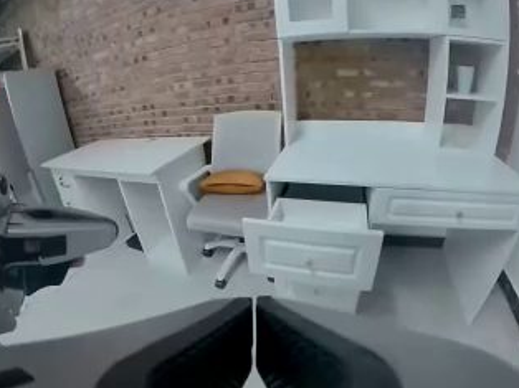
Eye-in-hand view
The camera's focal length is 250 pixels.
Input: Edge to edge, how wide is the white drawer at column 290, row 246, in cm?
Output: 37.0 centimetres
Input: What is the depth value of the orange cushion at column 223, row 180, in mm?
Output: 1416 millimetres
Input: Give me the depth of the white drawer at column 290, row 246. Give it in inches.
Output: 26.8 inches
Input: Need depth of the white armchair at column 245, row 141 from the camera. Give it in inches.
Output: 58.3 inches
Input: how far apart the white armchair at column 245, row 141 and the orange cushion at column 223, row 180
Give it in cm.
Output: 27.3 centimetres
